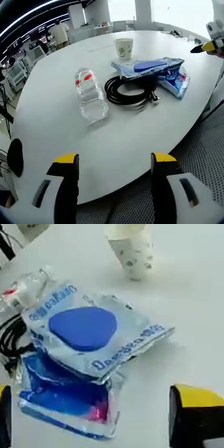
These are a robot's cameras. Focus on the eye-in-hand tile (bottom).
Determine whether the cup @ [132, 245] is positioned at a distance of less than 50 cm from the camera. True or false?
true
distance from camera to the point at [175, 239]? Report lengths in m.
0.382 m
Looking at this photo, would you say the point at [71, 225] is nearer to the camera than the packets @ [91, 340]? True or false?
false
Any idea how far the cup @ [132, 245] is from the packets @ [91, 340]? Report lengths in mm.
143 mm
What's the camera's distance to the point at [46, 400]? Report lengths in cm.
25.3 cm
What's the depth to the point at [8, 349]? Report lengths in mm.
334 mm
